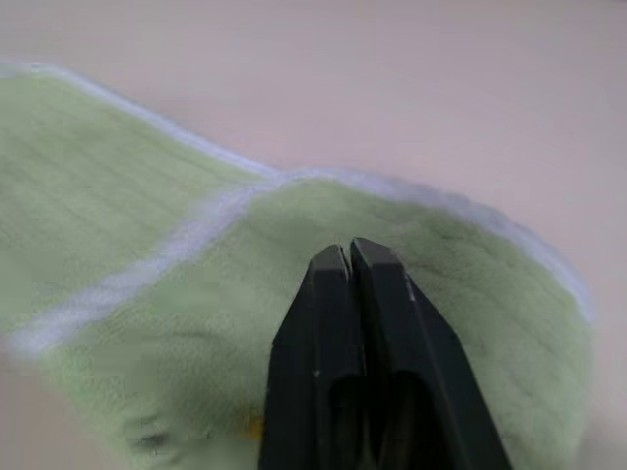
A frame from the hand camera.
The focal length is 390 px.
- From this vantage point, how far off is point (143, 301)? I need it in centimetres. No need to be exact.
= 11
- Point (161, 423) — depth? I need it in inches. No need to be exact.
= 3
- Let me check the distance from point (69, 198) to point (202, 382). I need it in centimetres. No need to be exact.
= 12
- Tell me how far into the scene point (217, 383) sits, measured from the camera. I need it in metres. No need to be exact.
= 0.09
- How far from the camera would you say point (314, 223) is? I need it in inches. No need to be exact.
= 5
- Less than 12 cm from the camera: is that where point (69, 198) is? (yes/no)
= no
